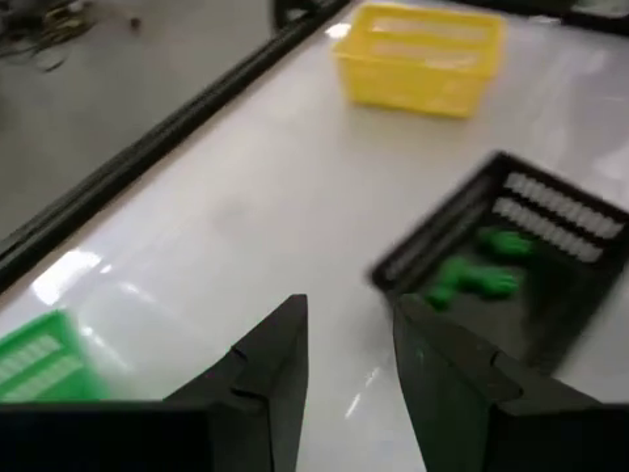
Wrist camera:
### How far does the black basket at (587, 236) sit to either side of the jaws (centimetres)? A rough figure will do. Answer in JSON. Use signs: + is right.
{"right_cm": 18}

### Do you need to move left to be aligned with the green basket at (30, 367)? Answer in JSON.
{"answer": true}

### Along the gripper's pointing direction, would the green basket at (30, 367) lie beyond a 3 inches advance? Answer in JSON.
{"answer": true}

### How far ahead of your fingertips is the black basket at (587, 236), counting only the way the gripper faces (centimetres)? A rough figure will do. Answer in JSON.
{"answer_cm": 18}

